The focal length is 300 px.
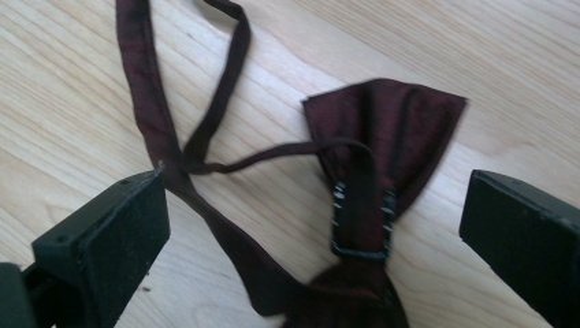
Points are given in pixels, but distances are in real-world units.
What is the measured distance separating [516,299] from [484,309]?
0.01 meters

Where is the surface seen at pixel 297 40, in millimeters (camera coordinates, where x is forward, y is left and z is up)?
(122, -3, 51)

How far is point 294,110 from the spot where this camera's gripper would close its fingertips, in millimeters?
31

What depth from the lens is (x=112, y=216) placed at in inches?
2.52

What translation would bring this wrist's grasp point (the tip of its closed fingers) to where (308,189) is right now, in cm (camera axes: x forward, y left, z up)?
(0.7, 0.1, -0.4)

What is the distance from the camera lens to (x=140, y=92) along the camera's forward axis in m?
0.12

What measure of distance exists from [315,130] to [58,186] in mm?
111

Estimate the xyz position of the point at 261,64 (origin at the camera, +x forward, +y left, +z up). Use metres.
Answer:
(0.123, 0.011, 0.041)

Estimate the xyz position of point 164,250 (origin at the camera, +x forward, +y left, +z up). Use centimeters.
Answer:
(12.2, 5.1, -3.6)

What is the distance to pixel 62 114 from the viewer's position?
0.13 meters

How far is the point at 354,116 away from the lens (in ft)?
0.34

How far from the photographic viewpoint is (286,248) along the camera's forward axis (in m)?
0.12

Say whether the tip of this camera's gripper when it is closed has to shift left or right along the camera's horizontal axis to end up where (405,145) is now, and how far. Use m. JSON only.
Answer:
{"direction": "right", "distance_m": 0.030}

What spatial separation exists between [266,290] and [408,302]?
0.184 ft

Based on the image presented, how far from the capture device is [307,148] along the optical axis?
0.12 metres

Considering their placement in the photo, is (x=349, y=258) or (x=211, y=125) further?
(x=211, y=125)

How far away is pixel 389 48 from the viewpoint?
0.394 ft

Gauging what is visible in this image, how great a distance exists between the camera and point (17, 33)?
0.13m

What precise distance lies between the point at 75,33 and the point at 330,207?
0.13 metres

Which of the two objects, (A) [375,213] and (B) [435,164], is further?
(B) [435,164]

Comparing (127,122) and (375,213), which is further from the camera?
(127,122)

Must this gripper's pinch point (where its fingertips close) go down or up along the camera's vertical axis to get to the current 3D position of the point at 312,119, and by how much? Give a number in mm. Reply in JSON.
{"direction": "up", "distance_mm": 24}

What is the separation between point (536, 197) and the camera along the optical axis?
0.225 ft

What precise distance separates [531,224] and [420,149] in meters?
0.05

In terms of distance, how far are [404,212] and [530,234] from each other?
5.2 cm
